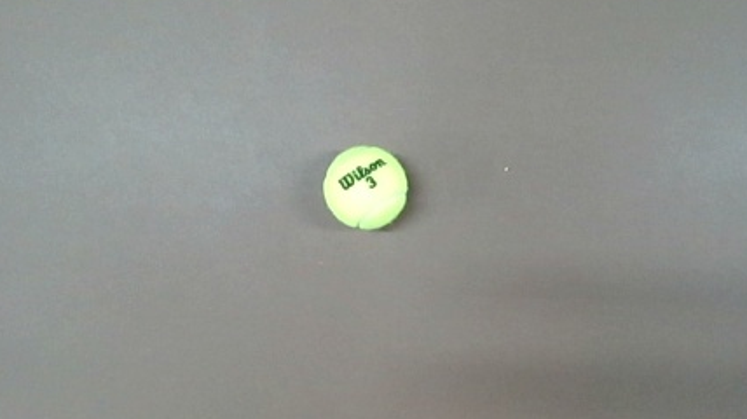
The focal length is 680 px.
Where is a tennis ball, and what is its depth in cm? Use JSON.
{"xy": [365, 177], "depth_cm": 53.6}
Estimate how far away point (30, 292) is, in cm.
60.9
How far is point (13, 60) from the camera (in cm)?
58.2
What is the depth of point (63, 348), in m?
0.616
